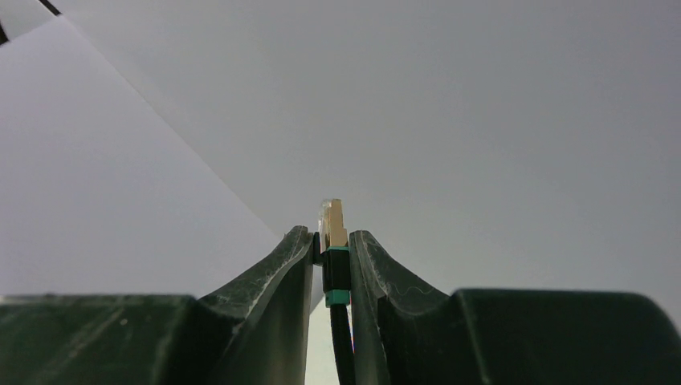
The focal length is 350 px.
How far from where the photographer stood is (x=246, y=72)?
0.536 metres

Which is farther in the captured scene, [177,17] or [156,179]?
[156,179]

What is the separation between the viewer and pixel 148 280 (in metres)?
0.811

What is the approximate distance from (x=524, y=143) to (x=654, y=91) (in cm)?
10.3

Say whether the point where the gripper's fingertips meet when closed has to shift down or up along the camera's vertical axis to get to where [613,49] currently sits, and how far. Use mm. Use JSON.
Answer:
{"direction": "up", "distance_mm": 120}

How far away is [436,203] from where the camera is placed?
0.462 meters

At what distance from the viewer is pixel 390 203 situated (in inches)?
20.63

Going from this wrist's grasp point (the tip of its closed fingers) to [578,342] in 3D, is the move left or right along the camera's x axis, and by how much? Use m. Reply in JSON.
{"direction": "right", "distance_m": 0.024}

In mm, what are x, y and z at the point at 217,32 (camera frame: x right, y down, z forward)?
(-180, -238, 517)

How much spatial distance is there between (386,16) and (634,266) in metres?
0.348

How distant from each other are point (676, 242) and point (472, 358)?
0.393m

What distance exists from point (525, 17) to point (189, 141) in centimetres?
78.3

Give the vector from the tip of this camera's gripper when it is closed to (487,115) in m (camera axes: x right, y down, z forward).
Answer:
(0.149, -0.093, 0.192)

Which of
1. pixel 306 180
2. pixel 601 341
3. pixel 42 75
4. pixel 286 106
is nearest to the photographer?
pixel 601 341

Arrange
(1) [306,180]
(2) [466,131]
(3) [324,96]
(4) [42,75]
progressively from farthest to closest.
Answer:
(4) [42,75]
(1) [306,180]
(3) [324,96]
(2) [466,131]

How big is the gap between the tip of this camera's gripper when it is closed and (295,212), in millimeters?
646

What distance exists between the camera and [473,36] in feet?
0.979

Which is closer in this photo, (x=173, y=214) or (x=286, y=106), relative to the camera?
(x=286, y=106)

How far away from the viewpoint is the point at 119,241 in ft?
2.563

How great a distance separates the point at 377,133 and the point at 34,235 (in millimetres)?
731

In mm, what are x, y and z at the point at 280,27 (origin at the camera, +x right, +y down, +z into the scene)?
(-72, -205, 434)

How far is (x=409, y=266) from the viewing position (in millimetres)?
616

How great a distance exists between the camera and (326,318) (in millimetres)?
953

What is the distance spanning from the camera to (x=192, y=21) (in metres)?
0.533

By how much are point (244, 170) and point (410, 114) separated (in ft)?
1.614

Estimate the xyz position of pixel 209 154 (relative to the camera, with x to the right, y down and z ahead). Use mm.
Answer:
(-313, -91, 846)
